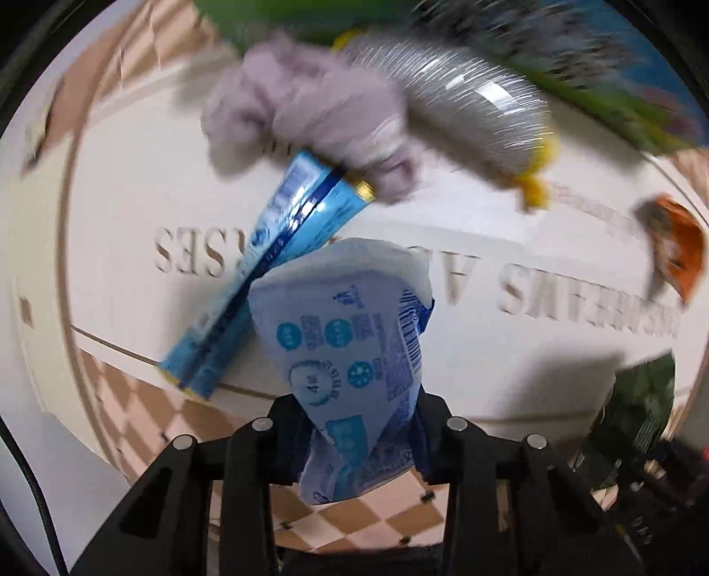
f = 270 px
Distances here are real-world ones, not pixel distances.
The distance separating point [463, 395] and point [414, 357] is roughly 3.4 inches.
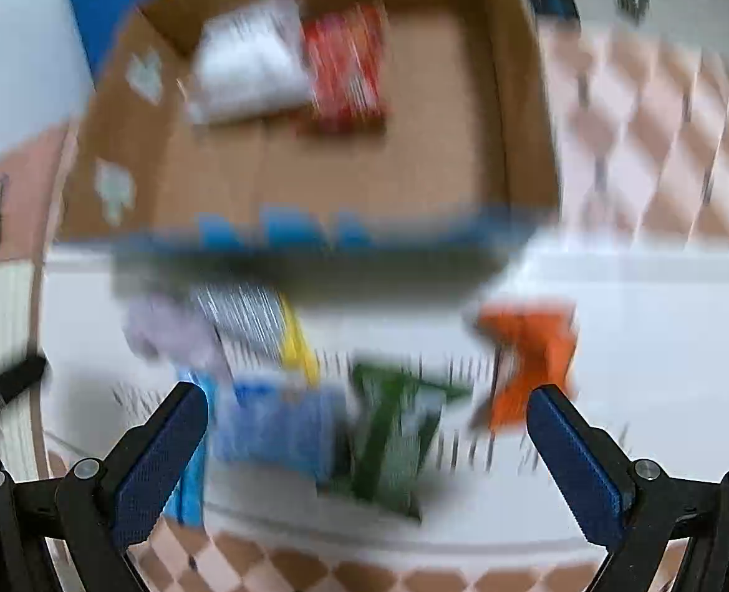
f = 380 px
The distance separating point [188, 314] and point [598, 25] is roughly 59.8 inches.
